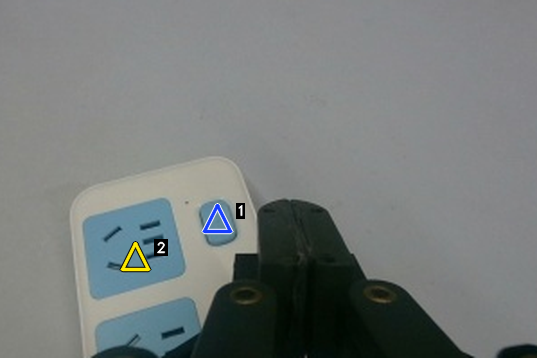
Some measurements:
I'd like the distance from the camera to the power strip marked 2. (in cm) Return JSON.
{"result_cm": 14.2}
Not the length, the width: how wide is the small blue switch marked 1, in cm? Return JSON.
{"result_cm": 1.1}
